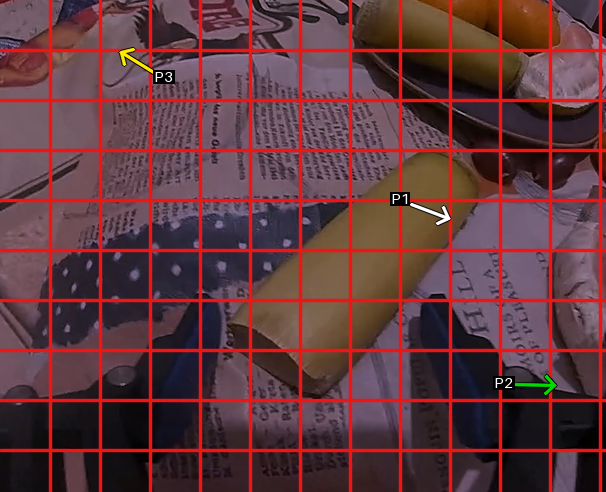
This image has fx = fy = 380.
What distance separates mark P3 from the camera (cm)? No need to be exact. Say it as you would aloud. Twenty centimetres
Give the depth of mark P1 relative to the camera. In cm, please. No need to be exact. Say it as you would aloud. Thirteen centimetres
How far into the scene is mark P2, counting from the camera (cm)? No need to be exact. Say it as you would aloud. Twelve centimetres
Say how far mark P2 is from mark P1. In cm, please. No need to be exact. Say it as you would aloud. Eight centimetres
